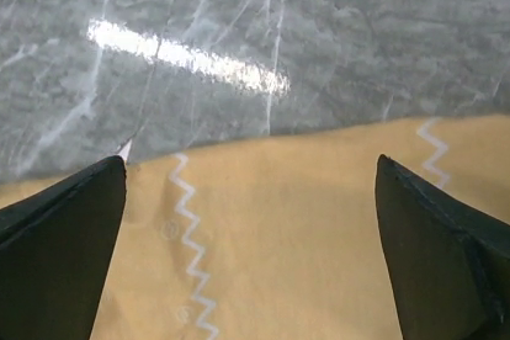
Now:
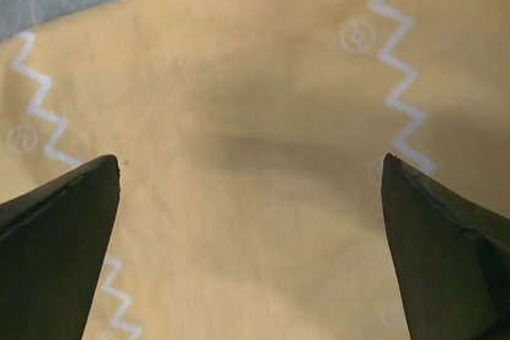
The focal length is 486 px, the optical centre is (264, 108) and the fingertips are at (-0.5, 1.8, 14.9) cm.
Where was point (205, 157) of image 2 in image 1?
[294, 255]
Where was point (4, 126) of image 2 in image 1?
[160, 219]
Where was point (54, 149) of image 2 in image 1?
[188, 238]
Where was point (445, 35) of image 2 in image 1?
[469, 188]
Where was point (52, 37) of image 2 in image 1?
[200, 160]
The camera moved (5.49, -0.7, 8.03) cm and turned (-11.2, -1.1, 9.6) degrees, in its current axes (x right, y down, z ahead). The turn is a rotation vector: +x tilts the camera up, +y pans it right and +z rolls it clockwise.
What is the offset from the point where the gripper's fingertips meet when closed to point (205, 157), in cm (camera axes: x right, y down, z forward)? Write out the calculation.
Match in image 1: (294, 255)
Lens distortion: small
Corrected for the turn = (294, 255) rotated by (11.2, 1.1, -9.6) degrees = (318, 149)
Disparity in x = 318 - 205 = 113 px
Pixels from centre = 318 - 264 = 54 px
Depth = (focal length · move right - pixels from centre · move ahead) / disparity = (486 · 5.49 - 54 · 8.03) / 113 = (2668.14 - 433.62) / 113 = 2234.52 / 113 = 19.8 cm
Right of the camera = (x - centre x) · depth / focal length = (205 - 264) · 19.8 / 486 = -2.4 cm
Down from the camera = (y - centre y) · depth / focal length = (157 - 108) · 19.8 / 486 = 2.0 cm
From the fingertips = (right, down, depth) - fingertips = (-2.4, 2.0, 19.8) - (-0.5, 1.8, 14.9) = (-1.9, 0.2, 4.9) cm
Between the fingers? no
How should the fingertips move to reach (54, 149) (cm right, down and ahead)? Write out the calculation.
Match in image 1: (188, 238)
Lens distortion: small
Corrected for the turn = (188, 238) rotated by (11.2, 1.1, -9.6) degrees = (214, 150)
Disparity in x = 214 - 54 = 160 px
Pixels from centre = 214 - 264 = -50 px
Depth = (focal length · move right - pixels from centre · move ahead) / disparity = (486 · 5.49 - (-50) · 8.03) / 160 = (2668.14 - (-401.5)) / 160 = 3069.64 / 160 = 19.2 cm
Right of the camera = (x - centre x) · depth / focal length = (54 - 264) · 19.2 / 486 = -8.3 cm
Down from the camera = (y - centre y) · depth / focal length = (149 - 108) · 19.2 / 486 = 1.6 cm
From the fingertips = (right, down, depth) - fingertips = (-8.3, 1.6, 19.2) - (-0.5, 1.8, 14.9) = (-7.8, -0.2, 4.3) cm
Between the fingers? no
